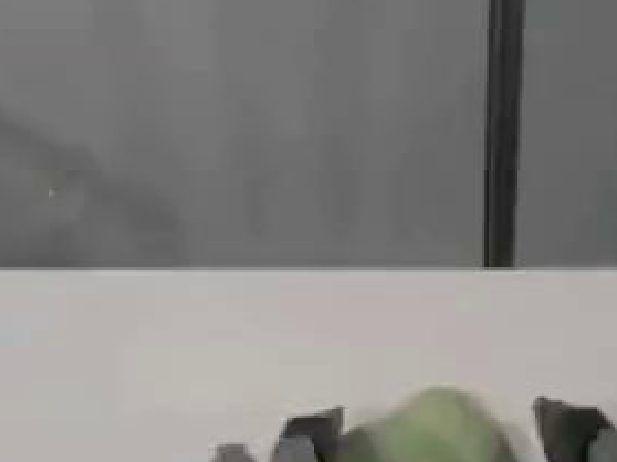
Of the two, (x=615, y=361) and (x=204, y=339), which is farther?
(x=204, y=339)

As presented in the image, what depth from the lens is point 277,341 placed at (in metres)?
0.27

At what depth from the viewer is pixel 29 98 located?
4.952 ft

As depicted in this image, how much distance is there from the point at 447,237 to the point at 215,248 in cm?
49.1

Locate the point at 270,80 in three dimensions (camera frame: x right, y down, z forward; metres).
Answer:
(-0.063, -0.275, 1.397)

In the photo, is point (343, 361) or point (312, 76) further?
point (312, 76)

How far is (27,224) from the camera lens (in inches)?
65.16

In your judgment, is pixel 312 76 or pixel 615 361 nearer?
pixel 615 361

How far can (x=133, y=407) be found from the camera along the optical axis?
248mm

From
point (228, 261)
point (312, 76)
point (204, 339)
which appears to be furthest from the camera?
point (228, 261)

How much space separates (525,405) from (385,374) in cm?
4.8

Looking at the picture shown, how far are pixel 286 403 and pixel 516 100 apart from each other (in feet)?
3.85

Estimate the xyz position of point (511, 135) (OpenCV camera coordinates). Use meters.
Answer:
(0.382, -0.178, 1.342)

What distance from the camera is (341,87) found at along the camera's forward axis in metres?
1.38

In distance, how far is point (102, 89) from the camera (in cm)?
147.0

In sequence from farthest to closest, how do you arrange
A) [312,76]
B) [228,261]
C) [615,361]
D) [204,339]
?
1. [228,261]
2. [312,76]
3. [204,339]
4. [615,361]

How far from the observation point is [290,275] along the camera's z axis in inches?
12.19

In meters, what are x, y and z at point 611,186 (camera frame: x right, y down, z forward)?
(0.584, -0.087, 1.349)

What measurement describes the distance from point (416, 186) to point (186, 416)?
1.24 meters

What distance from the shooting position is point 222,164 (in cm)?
150.1

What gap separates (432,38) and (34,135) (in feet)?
2.63

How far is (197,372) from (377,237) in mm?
1269

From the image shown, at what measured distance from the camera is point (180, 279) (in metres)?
0.32
